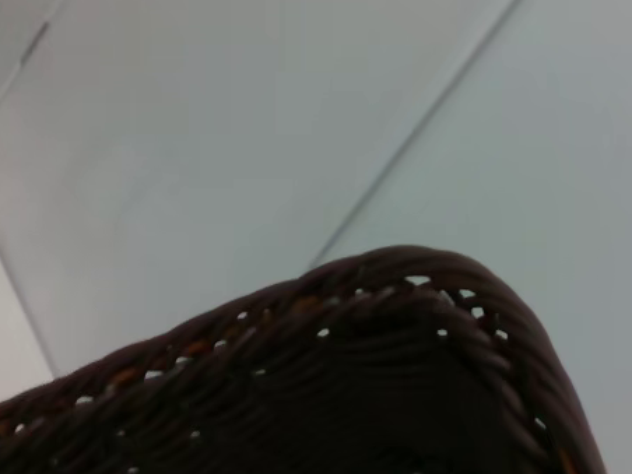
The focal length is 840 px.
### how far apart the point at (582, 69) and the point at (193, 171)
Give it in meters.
Straight line: 0.276 meters.

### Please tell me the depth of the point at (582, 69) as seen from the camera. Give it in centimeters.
Close to 44.4 centimeters.

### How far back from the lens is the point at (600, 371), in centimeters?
The depth is 41.4 centimeters.

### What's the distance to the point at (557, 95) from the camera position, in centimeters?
Around 45.1 centimeters.

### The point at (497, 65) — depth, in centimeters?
Its depth is about 47.4 centimeters.

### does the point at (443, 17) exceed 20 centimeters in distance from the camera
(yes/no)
yes

